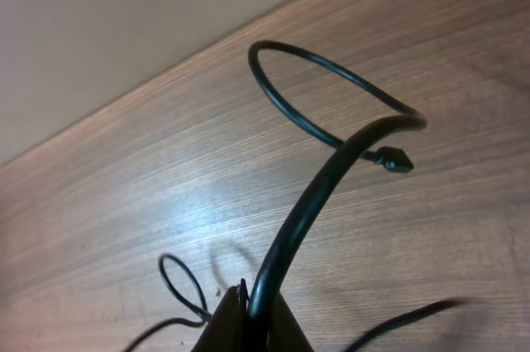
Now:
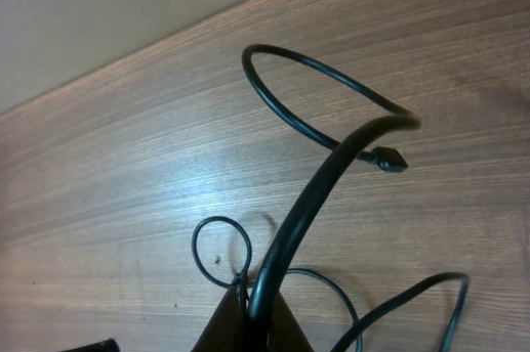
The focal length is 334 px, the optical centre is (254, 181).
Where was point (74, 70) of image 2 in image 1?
[63, 120]
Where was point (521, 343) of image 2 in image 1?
[524, 344]
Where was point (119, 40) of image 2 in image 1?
[103, 88]
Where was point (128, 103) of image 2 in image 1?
[118, 147]
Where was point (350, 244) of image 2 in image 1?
[345, 262]
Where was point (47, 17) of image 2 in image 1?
[33, 76]
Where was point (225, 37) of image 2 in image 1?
[203, 75]
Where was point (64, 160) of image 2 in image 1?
[60, 208]
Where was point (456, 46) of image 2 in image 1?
[419, 63]
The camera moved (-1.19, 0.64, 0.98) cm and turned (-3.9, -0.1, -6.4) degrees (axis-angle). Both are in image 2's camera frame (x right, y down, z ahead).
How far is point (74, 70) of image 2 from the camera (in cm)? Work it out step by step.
Match in image 1: (63, 120)
Lens distortion: small
With the camera's turn undone = (63, 120) rotated by (3.9, 0.1, 6.4) degrees = (70, 75)
Disparity in y = 75 − 70 = 5 px, too small to triangulate
Depth by eye ≈ 53.9 cm
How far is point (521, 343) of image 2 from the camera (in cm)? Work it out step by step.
Match in image 1: (524, 344)
Lens distortion: small
With the camera's turn undone = (524, 344) rotated by (3.9, 0.1, 6.4) degrees = (498, 345)
Disparity in x = 498 − 521 = -23 px
Pixels from centre = 498 − 254 = 244 px
Depth = (focal length × move right − pixels from centre × move ahead) ÷ disparity = (334 × (-1.19) − 244 × 0.98) ÷ (-23) = (-397.46 − 239.12) ÷ (-23) = -636.58 ÷ (-23) = 27.7 cm
